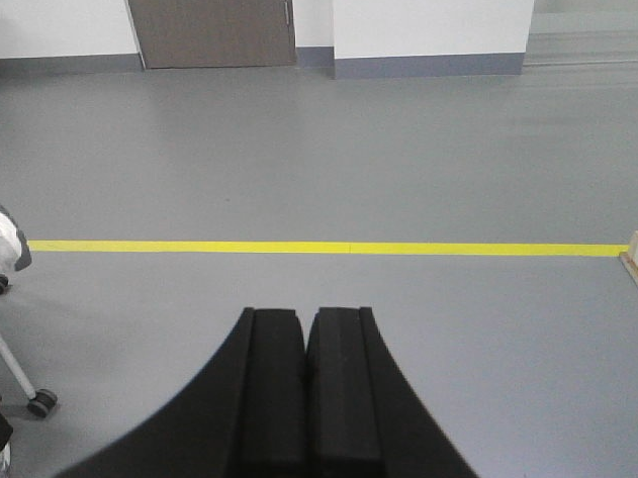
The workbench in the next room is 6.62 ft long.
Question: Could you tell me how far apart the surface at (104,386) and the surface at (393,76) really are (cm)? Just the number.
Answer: 211

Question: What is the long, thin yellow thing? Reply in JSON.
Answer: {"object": "floor line"}

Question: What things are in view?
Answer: Grey floor, floor stripe, door, white walls, caster wheel, black gripper

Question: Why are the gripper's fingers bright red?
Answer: The gripper's fingers aren't red; they are black.

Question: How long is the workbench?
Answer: 6.62 ft

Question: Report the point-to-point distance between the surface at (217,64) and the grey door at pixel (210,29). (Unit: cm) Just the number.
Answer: 20

